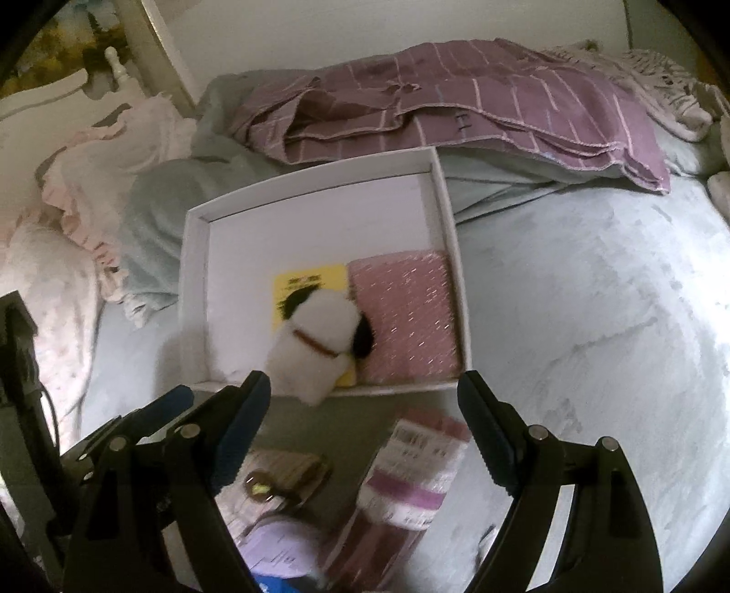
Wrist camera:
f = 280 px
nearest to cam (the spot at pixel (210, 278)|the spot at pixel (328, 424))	The spot at pixel (328, 424).
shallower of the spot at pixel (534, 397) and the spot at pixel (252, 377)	The spot at pixel (252, 377).
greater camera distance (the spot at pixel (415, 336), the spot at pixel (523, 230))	The spot at pixel (523, 230).
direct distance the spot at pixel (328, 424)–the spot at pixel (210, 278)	8.0 inches.
